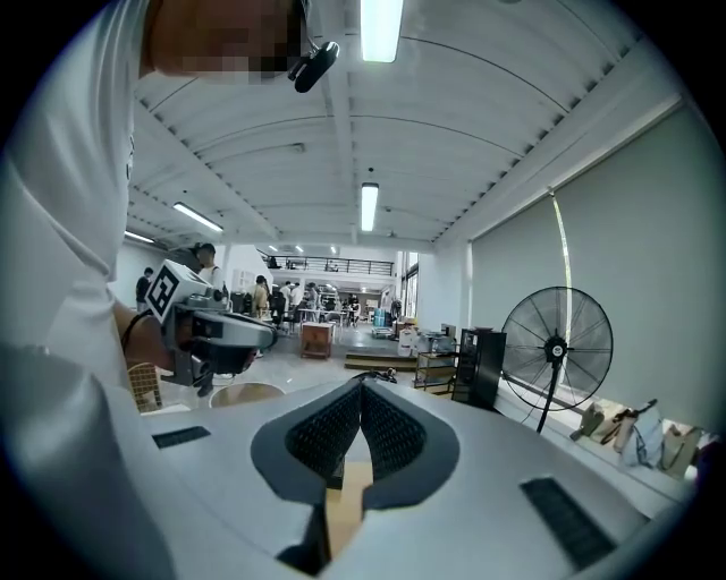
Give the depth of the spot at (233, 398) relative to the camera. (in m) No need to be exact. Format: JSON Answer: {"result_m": 1.2}
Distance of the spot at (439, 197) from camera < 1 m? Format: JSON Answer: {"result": false}
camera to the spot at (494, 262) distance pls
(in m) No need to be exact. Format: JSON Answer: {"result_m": 2.2}
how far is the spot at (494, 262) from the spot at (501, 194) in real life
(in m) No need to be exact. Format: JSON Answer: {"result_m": 1.0}
